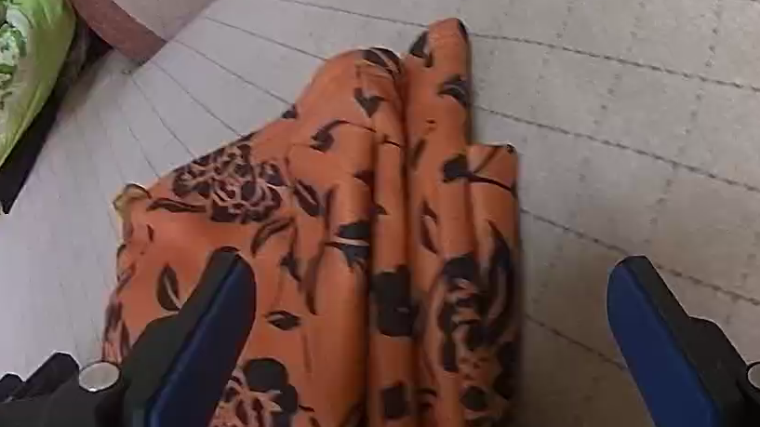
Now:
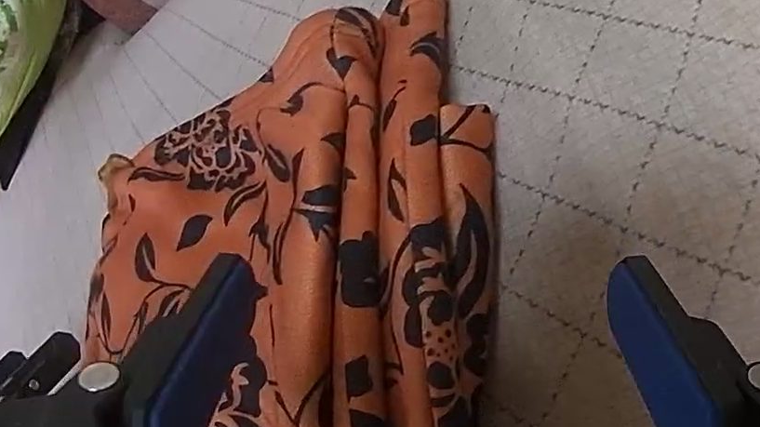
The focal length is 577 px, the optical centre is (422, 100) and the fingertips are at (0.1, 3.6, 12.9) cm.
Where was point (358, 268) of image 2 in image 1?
[392, 299]
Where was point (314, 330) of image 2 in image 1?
[348, 358]
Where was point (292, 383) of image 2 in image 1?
[328, 409]
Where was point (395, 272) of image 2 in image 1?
[430, 302]
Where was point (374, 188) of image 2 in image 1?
[404, 223]
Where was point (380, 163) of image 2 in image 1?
[410, 199]
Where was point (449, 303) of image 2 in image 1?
[481, 331]
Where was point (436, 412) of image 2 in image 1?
out of view
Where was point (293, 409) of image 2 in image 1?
out of view
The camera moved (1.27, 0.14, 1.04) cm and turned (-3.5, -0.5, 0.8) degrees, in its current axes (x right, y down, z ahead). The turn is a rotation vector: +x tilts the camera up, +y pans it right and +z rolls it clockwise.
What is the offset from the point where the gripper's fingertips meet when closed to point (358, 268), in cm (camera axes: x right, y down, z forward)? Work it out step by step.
Same point in image 1: (392, 299)
Lens distortion: small
Corrected for the turn = (392, 299) rotated by (3.5, 0.5, -0.8) degrees = (400, 261)
Disparity in x = 400 - 358 = 42 px
Pixels from centre = 400 - 422 = -22 px
Depth = (focal length * move right - pixels from centre * move ahead) / disparity = (577 * 1.27 - (-22) * 1.04) / 42 = (732.79 - (-22.88)) / 42 = 755.67 / 42 = 18.0 cm
Right of the camera ≈ -2.1 cm
Down from the camera ≈ 5.4 cm
Offset = (right, down, depth) - fingertips = (-2.1, 5.4, 18.0) - (0.1, 3.6, 12.9) = (-2.2, 1.8, 5.1) cm
Between the fingers? no
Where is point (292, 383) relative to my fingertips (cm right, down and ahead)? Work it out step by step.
Same point in image 1: (328, 409)
Lens distortion: too large to triangulate
Depth ≈ 15.7 cm
Right of the camera ≈ -3.9 cm
Down from the camera ≈ 8.6 cm
Offset = (right, down, depth) - fingertips = (-3.9, 8.6, 15.7) - (0.1, 3.6, 12.9) = (-4.0, 5.0, 2.8) cm
Between the fingers? no
